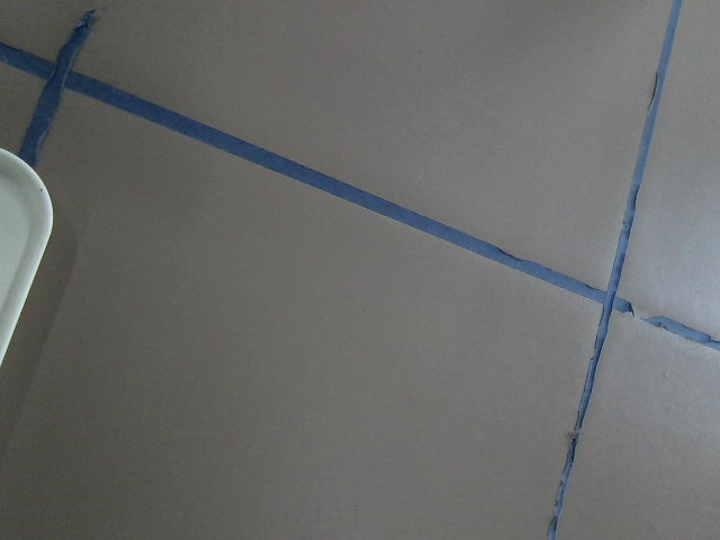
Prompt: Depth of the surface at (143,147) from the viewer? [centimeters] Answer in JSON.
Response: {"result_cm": 28.5}

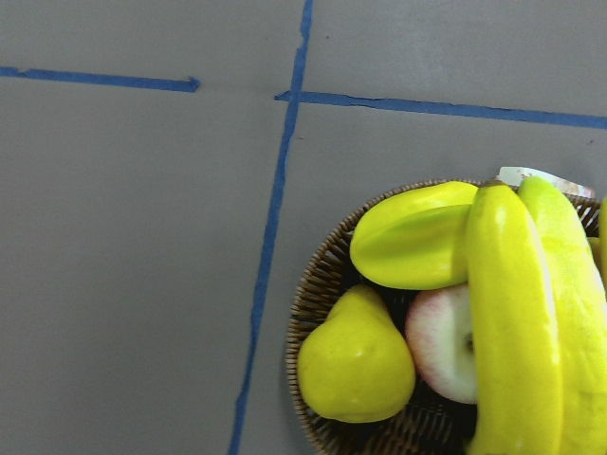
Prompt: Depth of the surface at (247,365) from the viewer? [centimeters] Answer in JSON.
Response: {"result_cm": 34.6}

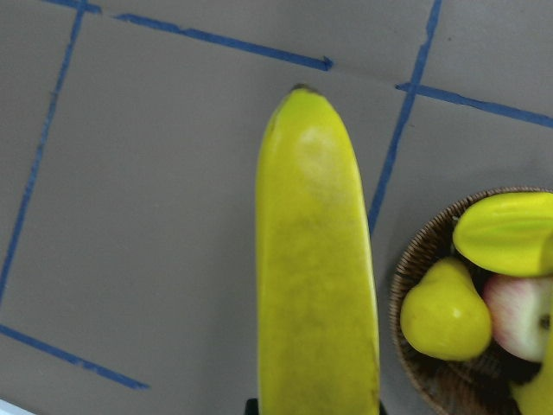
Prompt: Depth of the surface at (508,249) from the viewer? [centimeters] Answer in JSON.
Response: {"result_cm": 33.5}

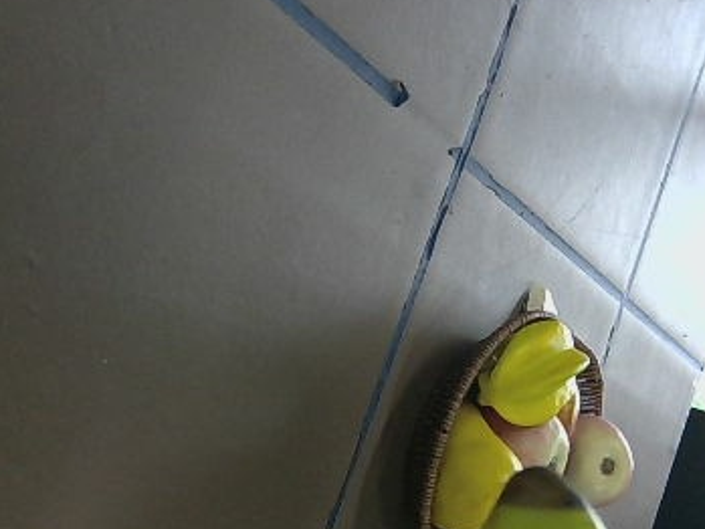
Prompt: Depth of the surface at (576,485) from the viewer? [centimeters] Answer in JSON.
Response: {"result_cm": 77.8}

